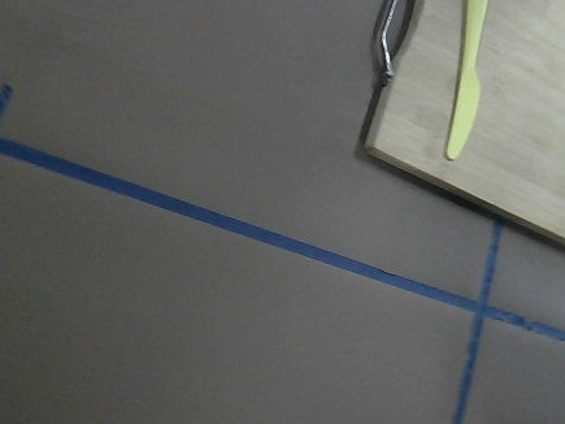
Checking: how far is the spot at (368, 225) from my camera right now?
508 mm
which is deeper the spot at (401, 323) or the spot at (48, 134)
the spot at (401, 323)
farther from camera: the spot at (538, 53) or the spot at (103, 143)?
the spot at (538, 53)
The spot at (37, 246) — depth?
411 mm
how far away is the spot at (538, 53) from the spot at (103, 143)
398 mm
